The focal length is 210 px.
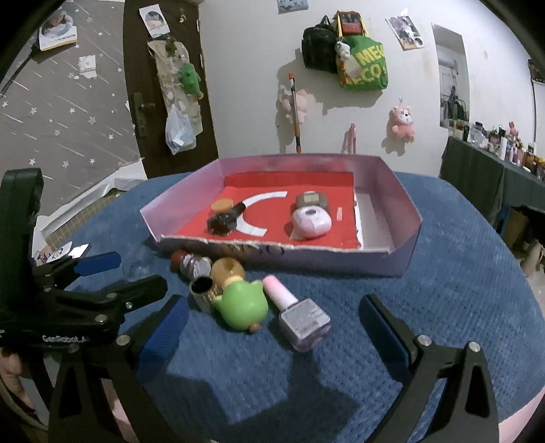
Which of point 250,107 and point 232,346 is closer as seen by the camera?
point 232,346

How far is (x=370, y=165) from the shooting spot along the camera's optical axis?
0.33 m

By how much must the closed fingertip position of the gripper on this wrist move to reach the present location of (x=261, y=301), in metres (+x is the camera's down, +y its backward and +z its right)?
(0.015, -0.033, -0.011)

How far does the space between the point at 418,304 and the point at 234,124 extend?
1641 mm

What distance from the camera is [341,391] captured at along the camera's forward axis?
11.1 cm

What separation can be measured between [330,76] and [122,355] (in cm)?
155.4

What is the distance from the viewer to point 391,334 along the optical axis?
0.231 feet

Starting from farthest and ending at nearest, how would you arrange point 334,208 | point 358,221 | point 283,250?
point 334,208 > point 358,221 > point 283,250

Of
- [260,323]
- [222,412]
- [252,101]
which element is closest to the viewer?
[222,412]

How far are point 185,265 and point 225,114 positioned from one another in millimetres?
1561

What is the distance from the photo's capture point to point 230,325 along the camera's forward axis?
158mm

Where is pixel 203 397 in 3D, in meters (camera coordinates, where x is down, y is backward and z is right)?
(0.120, -0.115, -0.052)

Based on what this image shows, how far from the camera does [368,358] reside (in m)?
0.13

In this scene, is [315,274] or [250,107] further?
[250,107]

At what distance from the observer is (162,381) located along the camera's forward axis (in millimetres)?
123

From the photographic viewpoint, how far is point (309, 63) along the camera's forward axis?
968 millimetres

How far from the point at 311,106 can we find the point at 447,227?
1316 mm

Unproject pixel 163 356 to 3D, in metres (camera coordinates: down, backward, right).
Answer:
(0.053, -0.071, -0.048)

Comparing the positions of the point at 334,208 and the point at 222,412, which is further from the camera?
the point at 334,208

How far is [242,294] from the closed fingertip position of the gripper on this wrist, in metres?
0.04

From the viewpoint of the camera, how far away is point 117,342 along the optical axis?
5.7 cm

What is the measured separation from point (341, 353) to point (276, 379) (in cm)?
5.3

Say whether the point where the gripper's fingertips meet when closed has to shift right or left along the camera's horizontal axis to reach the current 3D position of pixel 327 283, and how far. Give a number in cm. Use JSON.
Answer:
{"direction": "right", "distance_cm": 5.2}

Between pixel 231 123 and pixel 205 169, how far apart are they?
132.5cm

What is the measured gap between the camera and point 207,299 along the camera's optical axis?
0.17 m

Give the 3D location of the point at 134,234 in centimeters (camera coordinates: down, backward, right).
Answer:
(-0.4, -32.5, -25.6)

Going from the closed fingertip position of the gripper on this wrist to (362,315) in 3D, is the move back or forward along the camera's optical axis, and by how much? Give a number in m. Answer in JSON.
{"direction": "back", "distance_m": 0.028}
